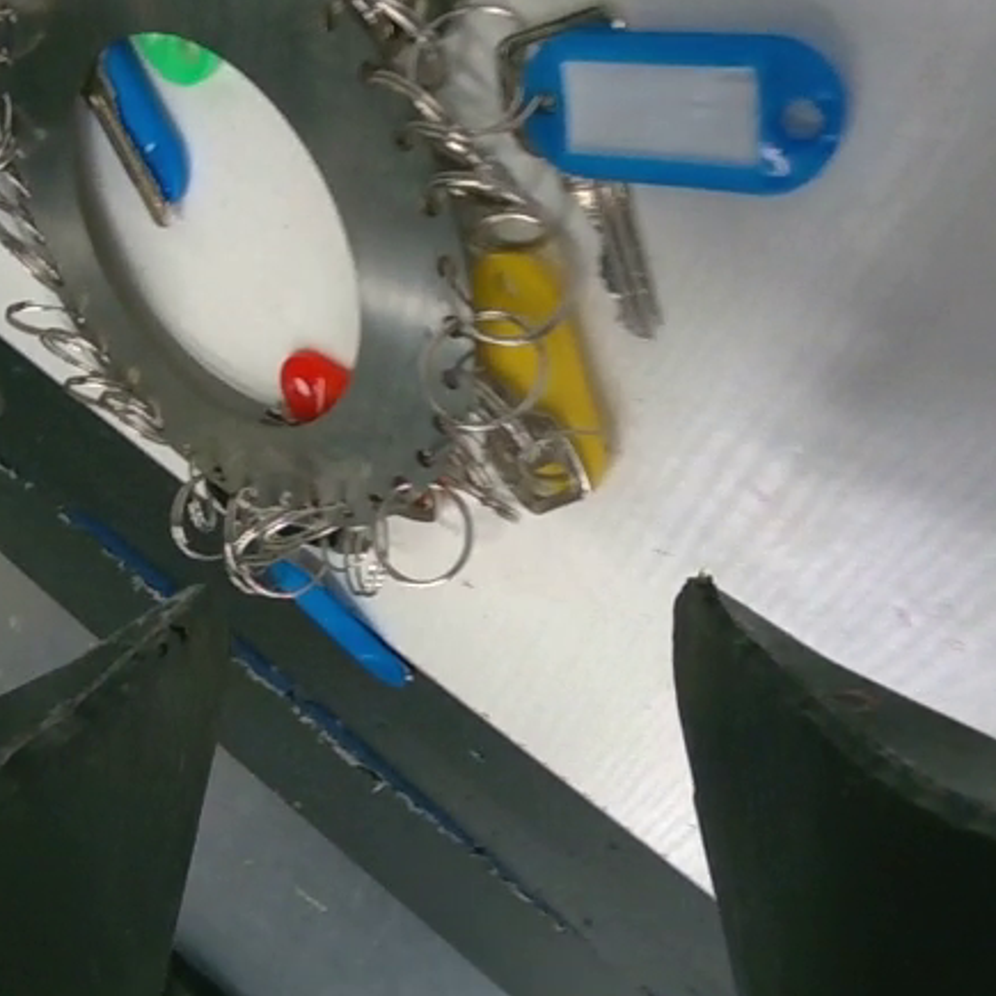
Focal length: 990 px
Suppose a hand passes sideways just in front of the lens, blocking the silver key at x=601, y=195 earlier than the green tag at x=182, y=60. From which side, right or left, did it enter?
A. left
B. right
B. right
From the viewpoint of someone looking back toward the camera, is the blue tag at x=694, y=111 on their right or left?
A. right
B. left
B. left
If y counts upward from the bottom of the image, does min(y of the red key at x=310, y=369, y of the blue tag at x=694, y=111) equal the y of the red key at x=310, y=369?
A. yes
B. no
A. yes
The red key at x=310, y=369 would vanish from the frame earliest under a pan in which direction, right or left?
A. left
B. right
B. right
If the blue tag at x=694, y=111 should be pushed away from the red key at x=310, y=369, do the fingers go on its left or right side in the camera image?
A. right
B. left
B. left
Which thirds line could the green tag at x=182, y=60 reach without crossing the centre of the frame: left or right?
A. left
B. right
A. left
